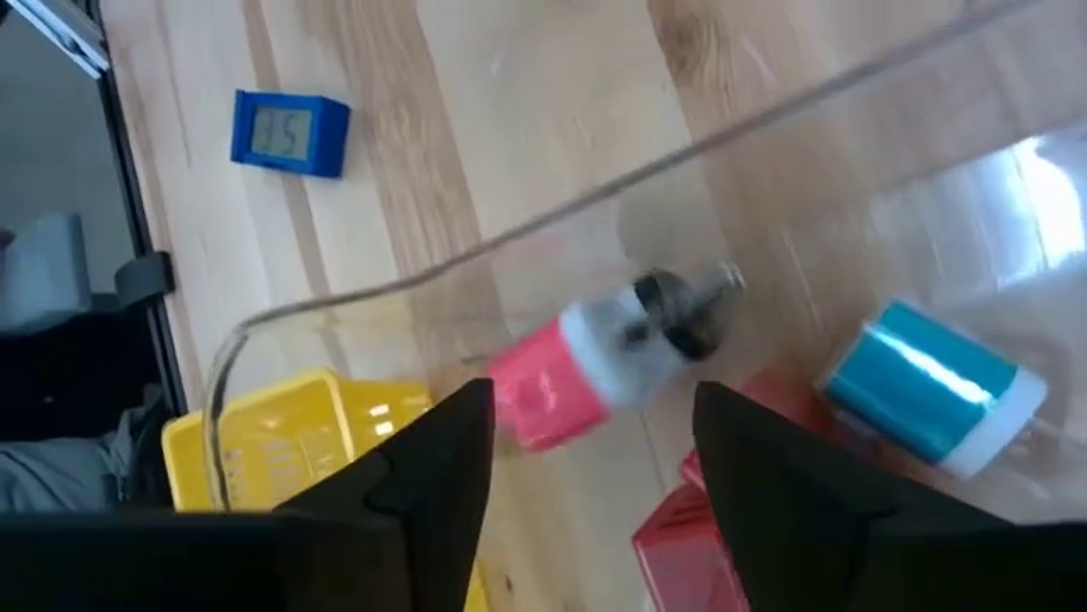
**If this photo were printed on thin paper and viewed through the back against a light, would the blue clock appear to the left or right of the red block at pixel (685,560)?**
Right

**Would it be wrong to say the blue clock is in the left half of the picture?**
No

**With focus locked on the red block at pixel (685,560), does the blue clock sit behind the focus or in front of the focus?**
Behind the focus

